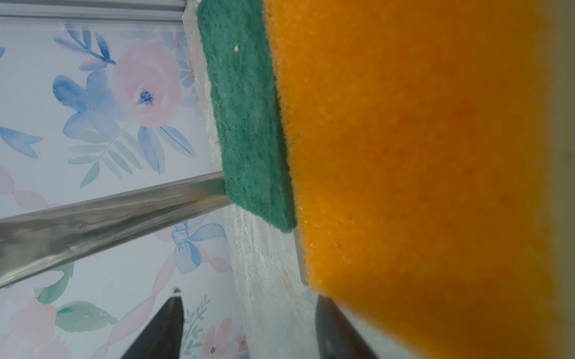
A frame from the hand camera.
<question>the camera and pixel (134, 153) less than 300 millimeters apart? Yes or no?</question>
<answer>No.</answer>
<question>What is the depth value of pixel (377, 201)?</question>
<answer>7.3 centimeters.</answer>
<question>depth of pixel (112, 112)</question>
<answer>38.7 centimeters.</answer>
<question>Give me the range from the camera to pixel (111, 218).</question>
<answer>13.7 centimeters.</answer>
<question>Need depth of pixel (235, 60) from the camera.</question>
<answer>11.6 centimeters.</answer>
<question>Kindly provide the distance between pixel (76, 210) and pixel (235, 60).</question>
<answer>12.1 centimeters.</answer>
